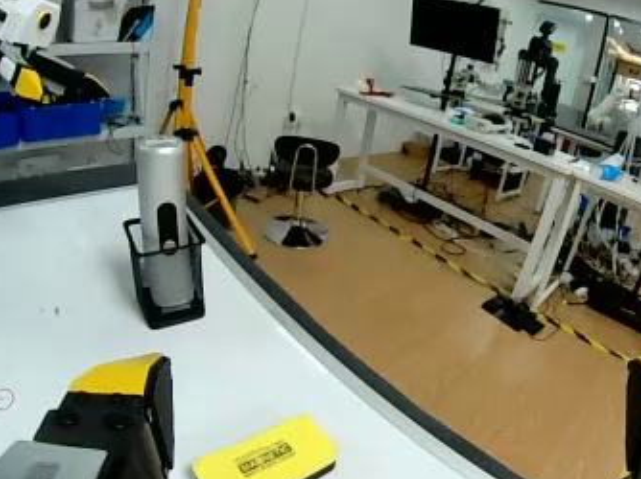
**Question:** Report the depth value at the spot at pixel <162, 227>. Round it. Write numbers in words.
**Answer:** Thirty-nine centimetres.

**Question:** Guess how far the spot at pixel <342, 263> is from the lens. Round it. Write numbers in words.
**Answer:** Two hundred nine centimetres.

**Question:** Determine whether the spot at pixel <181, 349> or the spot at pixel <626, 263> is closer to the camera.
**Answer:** The spot at pixel <181, 349>.

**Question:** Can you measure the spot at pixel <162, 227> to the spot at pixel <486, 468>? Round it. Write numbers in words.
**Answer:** Thirty-eight centimetres.

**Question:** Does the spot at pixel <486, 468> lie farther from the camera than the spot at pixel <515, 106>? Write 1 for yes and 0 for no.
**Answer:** 0

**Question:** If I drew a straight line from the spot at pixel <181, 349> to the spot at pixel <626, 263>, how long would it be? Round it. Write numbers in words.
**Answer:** Two hundred seventy-six centimetres.

